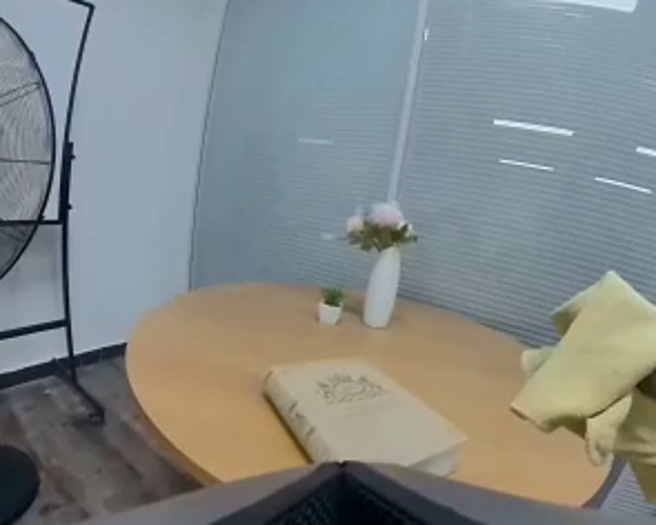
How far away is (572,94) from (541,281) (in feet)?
2.094

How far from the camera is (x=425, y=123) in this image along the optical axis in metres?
1.167

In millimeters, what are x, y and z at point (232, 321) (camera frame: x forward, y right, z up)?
(693, -204, -123)

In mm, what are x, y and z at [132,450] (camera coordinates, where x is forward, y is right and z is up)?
(1090, -776, -714)

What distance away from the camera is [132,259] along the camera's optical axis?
5.363 ft

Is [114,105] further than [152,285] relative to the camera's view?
No

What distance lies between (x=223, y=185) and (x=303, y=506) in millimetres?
1743

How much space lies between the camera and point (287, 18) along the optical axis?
1466 mm

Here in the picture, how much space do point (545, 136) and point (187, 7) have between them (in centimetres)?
186.5

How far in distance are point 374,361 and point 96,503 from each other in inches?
41.82

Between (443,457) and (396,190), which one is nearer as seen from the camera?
(443,457)

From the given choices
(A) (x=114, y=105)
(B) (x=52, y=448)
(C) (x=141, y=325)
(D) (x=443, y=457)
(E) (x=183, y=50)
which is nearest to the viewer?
(D) (x=443, y=457)

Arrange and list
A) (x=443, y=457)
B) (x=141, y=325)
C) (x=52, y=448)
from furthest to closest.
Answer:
(x=52, y=448), (x=141, y=325), (x=443, y=457)

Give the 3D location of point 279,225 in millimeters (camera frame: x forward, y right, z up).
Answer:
(1500, -219, 166)

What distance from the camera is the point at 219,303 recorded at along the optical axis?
79.6 centimetres

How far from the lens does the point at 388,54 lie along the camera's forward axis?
1224 mm

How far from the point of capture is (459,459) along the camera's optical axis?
0.355 meters

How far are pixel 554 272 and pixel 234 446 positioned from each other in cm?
106.4

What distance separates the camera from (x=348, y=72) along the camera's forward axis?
1315 mm

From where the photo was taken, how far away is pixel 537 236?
0.989 metres

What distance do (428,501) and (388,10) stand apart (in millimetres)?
1603

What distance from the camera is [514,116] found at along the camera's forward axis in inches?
39.91

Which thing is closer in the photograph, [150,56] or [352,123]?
[352,123]
